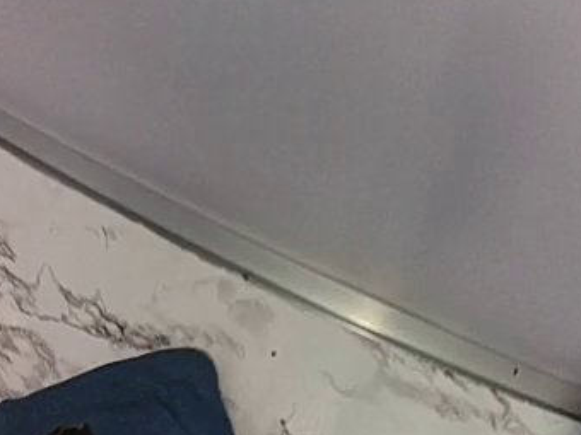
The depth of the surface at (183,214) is 0.396 meters.
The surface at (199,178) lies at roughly 0.365 meters from the camera.
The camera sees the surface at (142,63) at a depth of 0.305 meters.
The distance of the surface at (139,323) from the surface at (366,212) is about 0.155 meters.
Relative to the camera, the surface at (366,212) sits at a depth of 0.310 meters.
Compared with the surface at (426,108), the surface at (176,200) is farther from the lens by 0.163 meters.
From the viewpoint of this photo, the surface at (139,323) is 0.351 meters away.
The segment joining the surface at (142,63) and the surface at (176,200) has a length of 0.118 meters.
